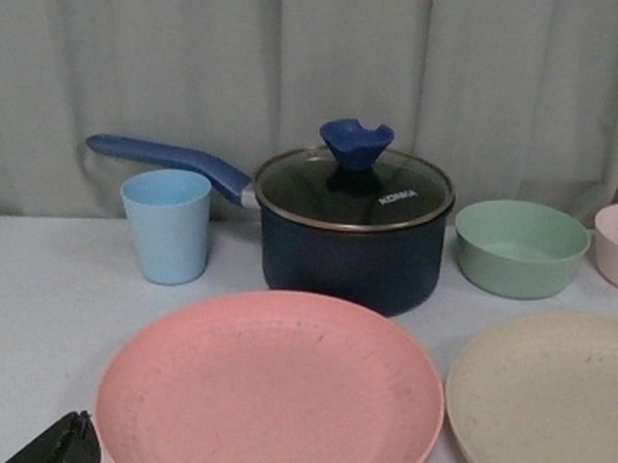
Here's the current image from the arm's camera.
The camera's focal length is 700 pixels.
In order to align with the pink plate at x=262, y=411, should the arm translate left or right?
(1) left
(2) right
(1) left
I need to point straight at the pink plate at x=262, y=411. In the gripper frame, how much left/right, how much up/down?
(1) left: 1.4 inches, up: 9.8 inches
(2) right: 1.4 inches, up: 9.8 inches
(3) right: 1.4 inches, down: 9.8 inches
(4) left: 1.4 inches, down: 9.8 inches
(4) left: 1.4 inches, down: 9.8 inches
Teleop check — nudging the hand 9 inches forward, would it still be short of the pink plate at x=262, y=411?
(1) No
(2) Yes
(2) Yes
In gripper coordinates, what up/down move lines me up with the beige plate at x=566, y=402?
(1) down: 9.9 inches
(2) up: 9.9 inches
(1) down: 9.9 inches
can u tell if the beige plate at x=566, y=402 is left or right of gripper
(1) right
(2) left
(1) right
